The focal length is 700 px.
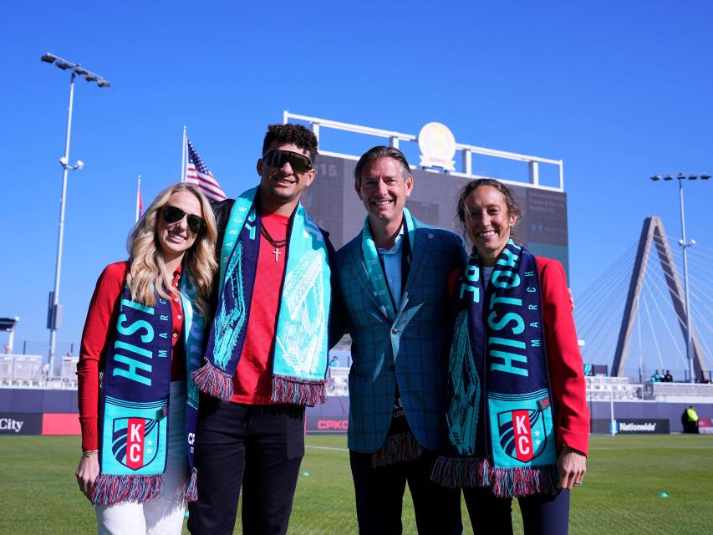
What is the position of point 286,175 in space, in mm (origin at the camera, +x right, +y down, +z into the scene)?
(-316, -415, 3155)

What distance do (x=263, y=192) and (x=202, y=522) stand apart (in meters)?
1.44

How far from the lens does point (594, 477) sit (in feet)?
30.8

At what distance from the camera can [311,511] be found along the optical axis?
620cm

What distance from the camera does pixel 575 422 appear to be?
2640mm

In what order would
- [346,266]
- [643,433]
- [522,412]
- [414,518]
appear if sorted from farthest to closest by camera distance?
1. [643,433]
2. [414,518]
3. [346,266]
4. [522,412]

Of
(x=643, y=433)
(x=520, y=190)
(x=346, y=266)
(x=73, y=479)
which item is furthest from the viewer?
(x=520, y=190)

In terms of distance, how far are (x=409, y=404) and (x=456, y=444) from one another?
27cm

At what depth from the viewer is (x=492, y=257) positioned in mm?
2999

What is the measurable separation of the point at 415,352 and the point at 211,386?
85cm

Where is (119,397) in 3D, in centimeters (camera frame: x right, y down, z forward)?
(-93, 51, 276)

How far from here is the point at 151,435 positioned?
9.08ft

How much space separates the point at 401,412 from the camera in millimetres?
2963

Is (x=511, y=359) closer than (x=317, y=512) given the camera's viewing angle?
Yes

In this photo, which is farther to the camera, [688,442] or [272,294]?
[688,442]

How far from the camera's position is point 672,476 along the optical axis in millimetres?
9716

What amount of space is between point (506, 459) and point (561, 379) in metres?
0.37

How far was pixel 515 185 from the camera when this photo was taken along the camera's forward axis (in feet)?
101

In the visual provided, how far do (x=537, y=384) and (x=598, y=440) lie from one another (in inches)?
720

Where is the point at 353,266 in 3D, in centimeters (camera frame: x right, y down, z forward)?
(-2, -1, 326)

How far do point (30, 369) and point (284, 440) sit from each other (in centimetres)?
2062

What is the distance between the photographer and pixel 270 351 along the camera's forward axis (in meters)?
3.02
